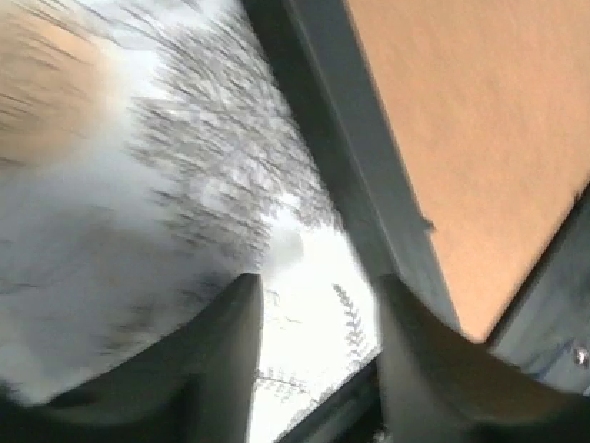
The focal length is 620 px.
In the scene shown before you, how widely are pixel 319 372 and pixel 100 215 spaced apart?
9.2cm

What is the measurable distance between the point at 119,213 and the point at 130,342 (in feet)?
0.098

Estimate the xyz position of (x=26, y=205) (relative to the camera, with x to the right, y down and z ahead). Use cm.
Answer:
(-4.9, -0.3, 11.4)

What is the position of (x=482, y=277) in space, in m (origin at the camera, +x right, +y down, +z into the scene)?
(0.072, 0.022, 0.234)

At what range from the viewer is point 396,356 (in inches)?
4.52

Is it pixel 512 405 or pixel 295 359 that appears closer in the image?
pixel 512 405

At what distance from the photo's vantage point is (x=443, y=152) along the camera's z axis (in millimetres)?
191

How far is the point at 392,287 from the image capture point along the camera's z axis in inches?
5.20

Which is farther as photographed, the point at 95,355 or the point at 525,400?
the point at 95,355

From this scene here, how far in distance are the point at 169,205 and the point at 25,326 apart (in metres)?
0.037

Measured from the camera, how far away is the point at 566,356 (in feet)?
1.075

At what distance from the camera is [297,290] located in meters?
0.172

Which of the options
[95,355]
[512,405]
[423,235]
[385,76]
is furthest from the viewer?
[423,235]

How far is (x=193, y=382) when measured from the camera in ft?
0.267

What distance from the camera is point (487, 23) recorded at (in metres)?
0.189

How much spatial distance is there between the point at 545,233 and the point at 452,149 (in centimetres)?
9.9

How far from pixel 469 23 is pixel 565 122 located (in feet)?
0.304

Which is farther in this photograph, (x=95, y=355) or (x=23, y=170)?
(x=95, y=355)

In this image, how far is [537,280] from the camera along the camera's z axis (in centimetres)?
26.7

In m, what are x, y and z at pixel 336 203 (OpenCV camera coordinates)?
(0.012, -0.005, 0.172)

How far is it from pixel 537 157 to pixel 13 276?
0.650 feet

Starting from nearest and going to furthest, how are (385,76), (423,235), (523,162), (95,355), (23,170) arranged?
(23,170), (95,355), (385,76), (423,235), (523,162)

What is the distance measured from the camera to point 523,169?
9.21 inches
